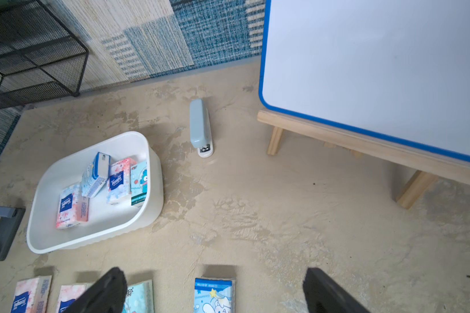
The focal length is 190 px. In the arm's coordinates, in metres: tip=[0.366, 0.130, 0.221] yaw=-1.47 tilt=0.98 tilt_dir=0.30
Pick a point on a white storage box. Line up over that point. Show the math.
White storage box: pixel (111, 220)
Spot straight below the gripper: (256, 281)
Error right in the image ≈ -0.267 m
Error up in the image ≈ 0.094 m
Image right, in the arm's axes = (cos(yaw), sin(yaw)) = (cos(-1.47), sin(-1.47)) = (0.101, -0.995)
Image up, in the arm's axes = (-sin(yaw), cos(yaw)) = (0.995, 0.101)
Move = error right × image right + error up × image up = -0.267 × (0.101, -0.995) + 0.094 × (0.995, 0.101) = (0.067, 0.275) m
Goal = tip + move = (0.366, 0.130) + (0.067, 0.275) = (0.433, 0.405) m
Distance to move = √(0.067² + 0.275²) = 0.283 m
Already lined up (within 0.02 m)? 0.283 ≥ 0.02, so no
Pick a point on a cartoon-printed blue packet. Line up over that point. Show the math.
Cartoon-printed blue packet: pixel (214, 291)
Spot straight below the gripper: (256, 281)
Error right in the image ≈ -0.052 m
Error up in the image ≈ -0.012 m
Image right, in the arm's axes = (cos(yaw), sin(yaw)) = (cos(-1.47), sin(-1.47)) = (0.101, -0.995)
Image up, in the arm's axes = (-sin(yaw), cos(yaw)) = (0.995, 0.101)
Move = error right × image right + error up × image up = -0.052 × (0.101, -0.995) + (-0.012) × (0.995, 0.101) = (-0.017, 0.051) m
Goal = tip + move = (0.366, 0.130) + (-0.017, 0.051) = (0.349, 0.181) m
Distance to move = √((-0.017)² + 0.051²) = 0.054 m
Already lined up (within 0.02 m)? 0.054 ≥ 0.02, so no
